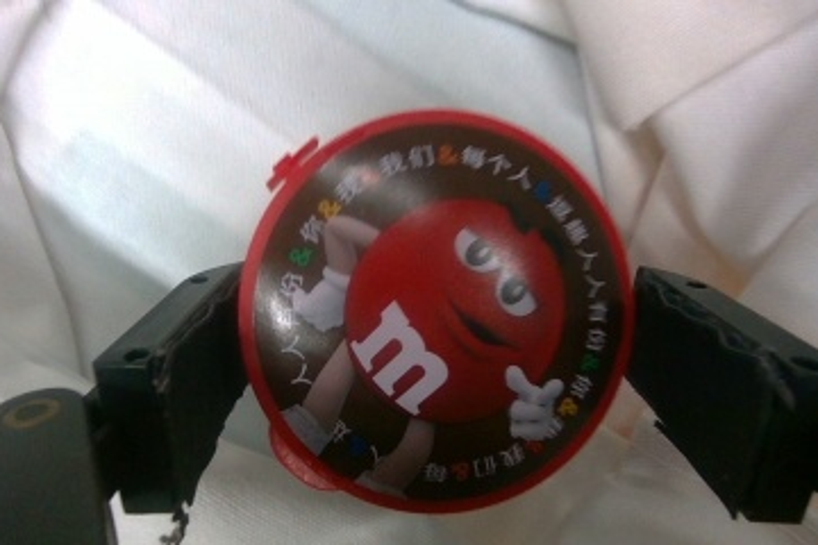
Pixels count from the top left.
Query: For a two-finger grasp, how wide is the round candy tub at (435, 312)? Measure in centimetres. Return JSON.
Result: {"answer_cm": 6.6}
